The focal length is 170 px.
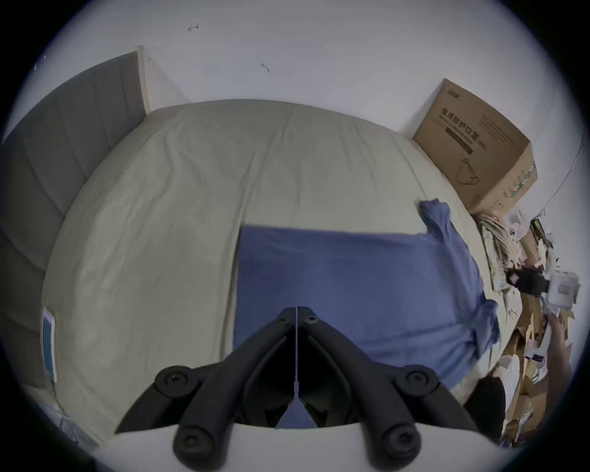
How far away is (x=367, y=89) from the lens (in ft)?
1.990

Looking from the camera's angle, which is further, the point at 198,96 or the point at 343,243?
the point at 198,96

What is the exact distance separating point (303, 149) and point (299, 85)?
488 mm

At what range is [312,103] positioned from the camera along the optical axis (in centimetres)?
68.0

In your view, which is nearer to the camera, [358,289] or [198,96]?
[358,289]

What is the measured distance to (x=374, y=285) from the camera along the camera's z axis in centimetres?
25.9

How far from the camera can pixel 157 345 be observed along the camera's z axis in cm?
15.2

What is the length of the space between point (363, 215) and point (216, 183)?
0.298m

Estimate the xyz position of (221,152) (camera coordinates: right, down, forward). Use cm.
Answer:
(-17.7, -20.1, 36.3)

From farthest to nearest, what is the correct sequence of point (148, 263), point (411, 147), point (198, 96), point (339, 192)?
1. point (411, 147)
2. point (198, 96)
3. point (339, 192)
4. point (148, 263)

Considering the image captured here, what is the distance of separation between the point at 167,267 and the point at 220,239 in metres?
0.094

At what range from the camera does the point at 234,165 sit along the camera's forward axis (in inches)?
13.57

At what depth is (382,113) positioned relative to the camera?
0.718 meters

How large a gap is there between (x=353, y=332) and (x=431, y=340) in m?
0.176

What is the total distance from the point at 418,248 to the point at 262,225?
13.03 inches

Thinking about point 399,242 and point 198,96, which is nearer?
point 399,242

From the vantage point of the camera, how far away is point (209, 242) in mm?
244

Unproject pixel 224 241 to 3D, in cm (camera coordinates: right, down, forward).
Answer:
(-10.7, 0.8, 24.9)

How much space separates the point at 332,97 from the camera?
65.3 centimetres

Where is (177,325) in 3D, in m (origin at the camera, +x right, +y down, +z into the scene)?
(-0.152, 0.114, 0.174)

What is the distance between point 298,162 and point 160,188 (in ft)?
1.027

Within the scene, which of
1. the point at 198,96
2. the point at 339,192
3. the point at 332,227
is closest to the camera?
the point at 332,227

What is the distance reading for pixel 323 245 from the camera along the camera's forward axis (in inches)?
11.01
